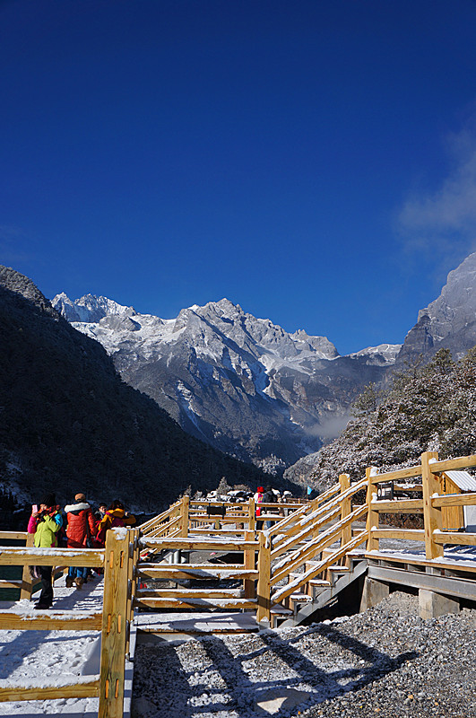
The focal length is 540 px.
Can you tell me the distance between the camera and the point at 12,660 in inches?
238

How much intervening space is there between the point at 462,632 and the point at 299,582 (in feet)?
8.76

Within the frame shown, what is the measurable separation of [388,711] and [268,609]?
3240 millimetres

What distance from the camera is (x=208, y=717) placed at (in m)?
4.96

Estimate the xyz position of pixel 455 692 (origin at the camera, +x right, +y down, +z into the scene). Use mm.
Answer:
(1889, 2888, 4684)

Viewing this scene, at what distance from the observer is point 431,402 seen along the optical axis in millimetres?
34375

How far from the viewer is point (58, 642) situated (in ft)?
22.8

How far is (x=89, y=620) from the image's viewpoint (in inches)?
145

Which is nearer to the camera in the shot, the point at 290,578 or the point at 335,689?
the point at 335,689

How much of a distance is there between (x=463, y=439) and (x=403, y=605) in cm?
2048

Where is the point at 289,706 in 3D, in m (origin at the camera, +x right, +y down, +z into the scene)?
(0.48, 3.27, 5.09)

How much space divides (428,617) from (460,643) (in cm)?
100

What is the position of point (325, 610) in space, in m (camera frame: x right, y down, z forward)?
(1.66, 4.74, 10.18)

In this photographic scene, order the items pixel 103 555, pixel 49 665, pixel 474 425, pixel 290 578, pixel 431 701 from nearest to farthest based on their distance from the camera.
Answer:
pixel 103 555
pixel 431 701
pixel 49 665
pixel 290 578
pixel 474 425

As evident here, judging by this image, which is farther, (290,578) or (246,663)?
(290,578)

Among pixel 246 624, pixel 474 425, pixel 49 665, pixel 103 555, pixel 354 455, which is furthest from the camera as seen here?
pixel 354 455

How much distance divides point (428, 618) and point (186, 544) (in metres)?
3.20

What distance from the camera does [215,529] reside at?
18.1m

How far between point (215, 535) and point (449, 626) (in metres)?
11.5

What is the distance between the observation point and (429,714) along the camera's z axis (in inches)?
174

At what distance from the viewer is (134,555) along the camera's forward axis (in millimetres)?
6996

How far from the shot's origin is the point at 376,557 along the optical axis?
848cm

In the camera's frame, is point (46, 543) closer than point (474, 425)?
Yes
